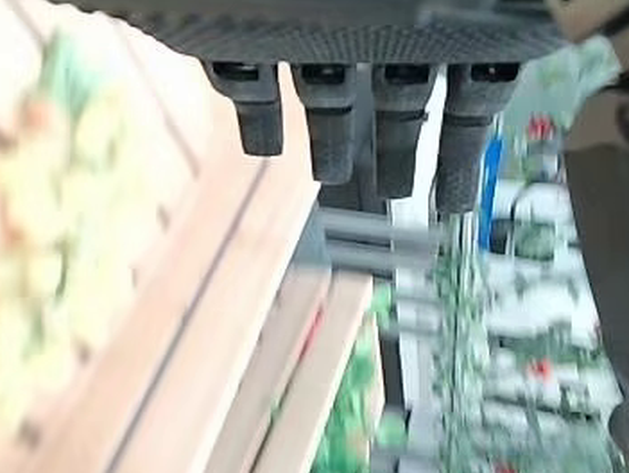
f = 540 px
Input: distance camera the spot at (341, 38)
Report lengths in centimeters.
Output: 7.4
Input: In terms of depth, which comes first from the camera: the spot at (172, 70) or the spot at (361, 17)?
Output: spot at (361, 17)
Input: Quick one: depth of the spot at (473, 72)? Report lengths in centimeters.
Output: 10.6
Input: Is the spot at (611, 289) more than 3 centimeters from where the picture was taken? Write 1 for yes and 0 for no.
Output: 1
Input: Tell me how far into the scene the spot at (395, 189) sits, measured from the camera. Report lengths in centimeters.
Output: 16.2
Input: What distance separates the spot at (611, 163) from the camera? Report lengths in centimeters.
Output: 6.0
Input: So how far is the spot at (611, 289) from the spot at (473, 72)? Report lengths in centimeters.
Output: 5.4
